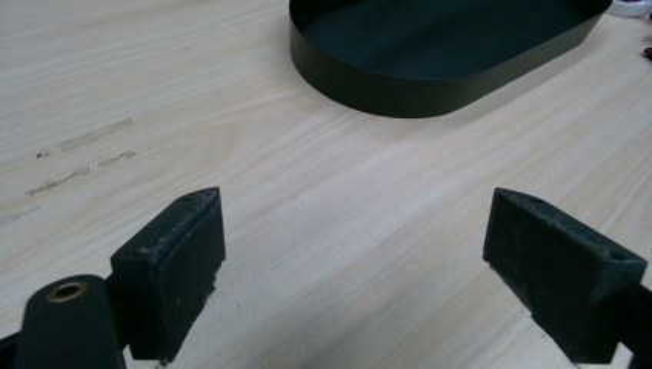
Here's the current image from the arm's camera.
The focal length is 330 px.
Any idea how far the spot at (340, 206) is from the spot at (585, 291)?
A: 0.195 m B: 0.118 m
B
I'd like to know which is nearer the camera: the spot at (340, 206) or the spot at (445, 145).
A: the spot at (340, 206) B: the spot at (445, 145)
A
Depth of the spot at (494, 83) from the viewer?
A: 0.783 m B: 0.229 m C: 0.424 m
B
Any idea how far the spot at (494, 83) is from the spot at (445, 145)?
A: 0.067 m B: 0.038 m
A
